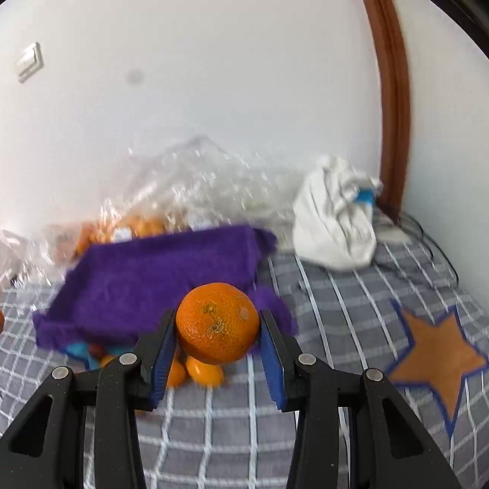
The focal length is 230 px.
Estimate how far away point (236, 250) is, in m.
0.386
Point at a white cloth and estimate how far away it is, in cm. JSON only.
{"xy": [333, 231], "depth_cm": 28.9}
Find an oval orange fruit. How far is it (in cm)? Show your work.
Position in the image: (216, 318)
Opposite edges: (180, 304), (253, 343)
Size in the image = √((253 - 180)² + (343 - 304)²) = 83 px
Real size ≈ 3.8 cm
Depth = focal length · real size / size in the image = 230 · 3.8 / 83 = 10.5 cm
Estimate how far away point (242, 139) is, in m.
0.445
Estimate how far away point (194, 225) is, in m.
0.436
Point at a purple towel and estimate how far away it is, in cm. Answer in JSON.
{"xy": [117, 292], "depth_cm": 36.0}
